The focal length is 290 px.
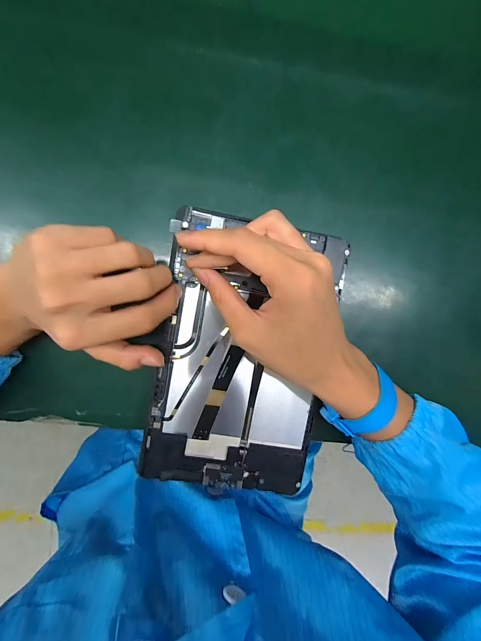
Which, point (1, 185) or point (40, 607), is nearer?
point (40, 607)

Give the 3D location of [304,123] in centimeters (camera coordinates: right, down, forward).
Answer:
(5.9, -18.2, 26.7)

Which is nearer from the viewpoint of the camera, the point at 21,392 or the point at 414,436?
the point at 414,436

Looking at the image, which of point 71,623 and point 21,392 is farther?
point 21,392

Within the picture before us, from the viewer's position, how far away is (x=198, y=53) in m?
0.253

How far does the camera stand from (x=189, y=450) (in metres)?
0.262

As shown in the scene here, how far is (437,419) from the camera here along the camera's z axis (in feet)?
0.826

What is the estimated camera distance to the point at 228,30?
25.7cm

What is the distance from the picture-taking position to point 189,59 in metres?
0.252

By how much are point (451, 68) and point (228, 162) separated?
0.751ft

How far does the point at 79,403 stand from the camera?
275 mm

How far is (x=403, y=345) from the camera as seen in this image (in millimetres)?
298

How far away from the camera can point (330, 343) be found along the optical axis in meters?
0.207

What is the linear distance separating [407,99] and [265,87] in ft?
0.445

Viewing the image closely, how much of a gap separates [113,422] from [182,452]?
7.5 cm

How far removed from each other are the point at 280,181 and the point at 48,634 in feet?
1.228

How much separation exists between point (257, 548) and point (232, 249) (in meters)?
0.277

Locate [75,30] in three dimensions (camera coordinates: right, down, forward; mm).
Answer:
(-138, -242, 241)

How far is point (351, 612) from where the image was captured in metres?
0.224

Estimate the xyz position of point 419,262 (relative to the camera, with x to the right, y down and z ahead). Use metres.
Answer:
(0.182, -0.059, 0.293)

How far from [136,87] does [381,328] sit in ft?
1.052
